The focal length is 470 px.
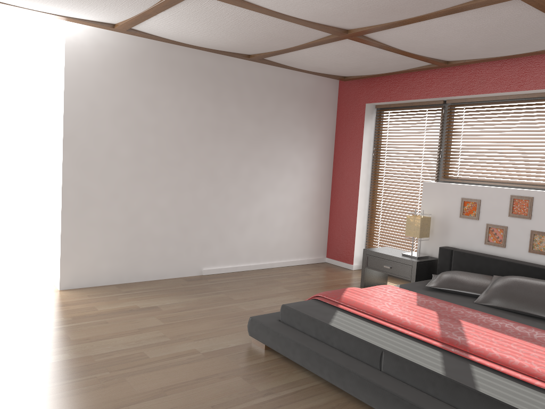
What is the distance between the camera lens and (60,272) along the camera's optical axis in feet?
14.4

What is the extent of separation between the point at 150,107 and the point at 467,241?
3424 millimetres

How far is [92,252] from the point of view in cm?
454

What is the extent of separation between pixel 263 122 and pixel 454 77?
2134mm

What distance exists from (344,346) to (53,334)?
2047 mm

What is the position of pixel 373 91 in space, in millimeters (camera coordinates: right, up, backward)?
(1231, 1374, -5763)

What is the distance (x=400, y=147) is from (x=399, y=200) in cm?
63

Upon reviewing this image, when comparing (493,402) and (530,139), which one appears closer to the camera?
(493,402)

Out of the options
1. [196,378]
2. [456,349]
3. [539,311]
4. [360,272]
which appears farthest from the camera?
[360,272]

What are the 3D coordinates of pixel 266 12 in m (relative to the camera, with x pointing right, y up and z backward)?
(-0.04, 1.37, -3.36)

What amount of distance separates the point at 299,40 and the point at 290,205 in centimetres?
238

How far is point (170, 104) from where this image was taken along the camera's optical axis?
191 inches

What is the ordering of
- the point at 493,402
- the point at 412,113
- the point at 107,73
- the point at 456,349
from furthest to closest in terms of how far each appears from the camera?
the point at 412,113, the point at 107,73, the point at 456,349, the point at 493,402

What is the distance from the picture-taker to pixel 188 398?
101 inches

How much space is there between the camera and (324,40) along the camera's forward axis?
4019 millimetres

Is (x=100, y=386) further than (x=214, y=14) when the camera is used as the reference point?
No

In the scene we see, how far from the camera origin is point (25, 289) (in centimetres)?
435

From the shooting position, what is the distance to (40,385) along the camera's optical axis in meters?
2.60

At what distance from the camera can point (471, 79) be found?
474 centimetres

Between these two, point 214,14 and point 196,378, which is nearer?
point 196,378

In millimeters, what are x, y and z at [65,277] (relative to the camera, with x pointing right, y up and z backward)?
(-1932, -684, -4410)

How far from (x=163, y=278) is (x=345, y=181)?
2.63 m

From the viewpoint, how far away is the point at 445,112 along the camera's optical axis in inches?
205
